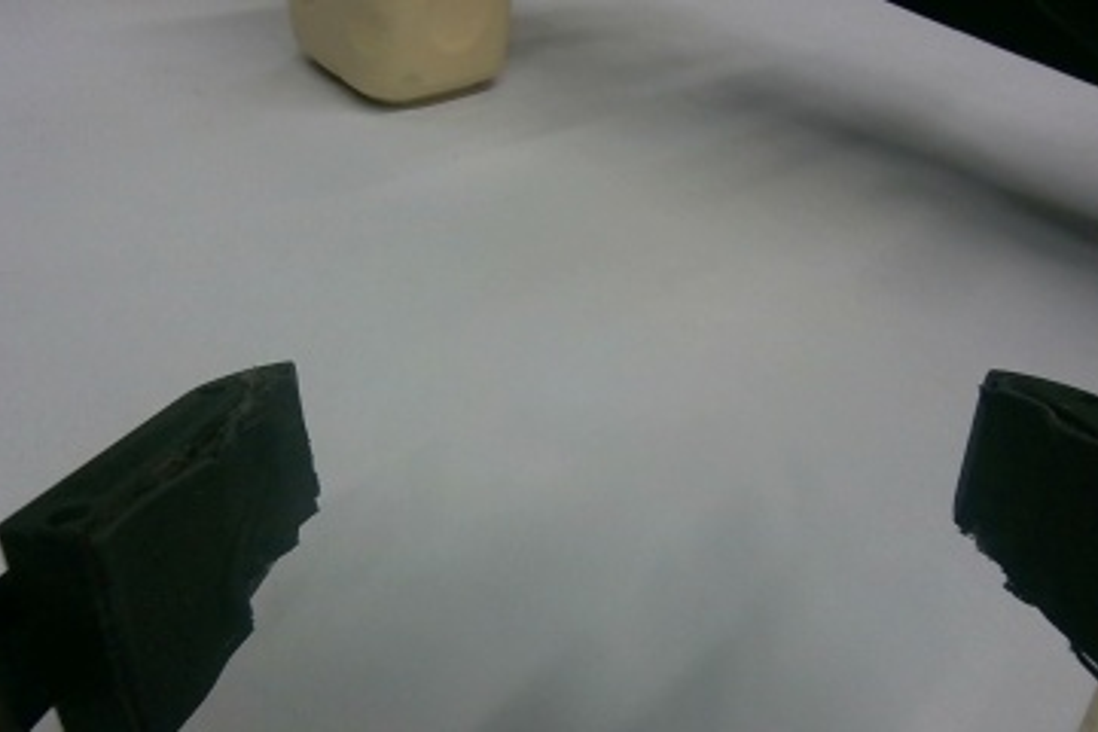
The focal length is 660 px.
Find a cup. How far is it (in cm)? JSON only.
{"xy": [401, 47], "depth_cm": 27.7}
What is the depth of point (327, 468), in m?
0.169
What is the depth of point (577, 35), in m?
0.394
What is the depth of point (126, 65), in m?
0.290
